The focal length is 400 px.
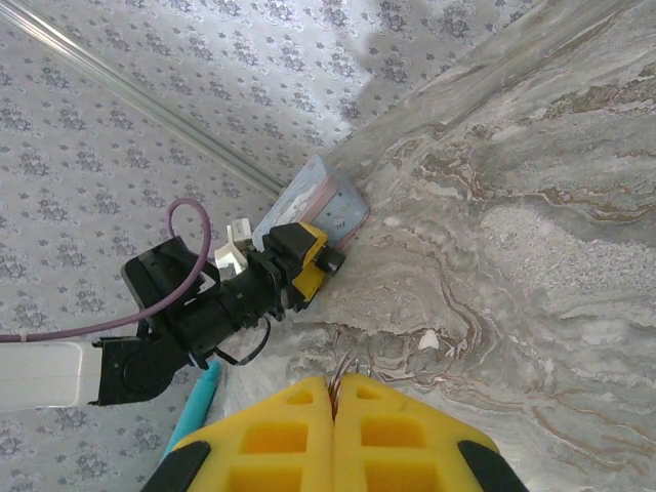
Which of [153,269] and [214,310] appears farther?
[214,310]

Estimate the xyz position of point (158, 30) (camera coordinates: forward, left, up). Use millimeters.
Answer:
(694, 299, 379)

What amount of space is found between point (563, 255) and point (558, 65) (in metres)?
0.22

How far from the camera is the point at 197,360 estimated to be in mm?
408

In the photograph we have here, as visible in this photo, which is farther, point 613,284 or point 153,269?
point 153,269

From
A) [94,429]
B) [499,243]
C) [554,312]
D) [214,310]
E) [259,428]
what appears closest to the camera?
[259,428]

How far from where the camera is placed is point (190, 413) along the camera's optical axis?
60.4 centimetres

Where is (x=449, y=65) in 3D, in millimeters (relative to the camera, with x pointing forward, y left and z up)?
(582, -176, 265)

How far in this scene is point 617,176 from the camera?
0.904 feet

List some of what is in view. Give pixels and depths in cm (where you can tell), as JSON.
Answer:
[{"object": "light-blue tin", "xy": [318, 200], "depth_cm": 50.4}, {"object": "key", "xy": [338, 367]}]

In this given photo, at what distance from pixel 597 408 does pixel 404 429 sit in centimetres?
20.4

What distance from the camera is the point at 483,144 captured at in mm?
414

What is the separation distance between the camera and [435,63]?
23.85 inches

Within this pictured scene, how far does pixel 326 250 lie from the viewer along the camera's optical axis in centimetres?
51.9

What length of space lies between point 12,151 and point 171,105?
29.8cm

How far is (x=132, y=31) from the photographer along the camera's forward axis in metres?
0.71

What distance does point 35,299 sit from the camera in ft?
2.13

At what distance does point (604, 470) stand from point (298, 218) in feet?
1.29
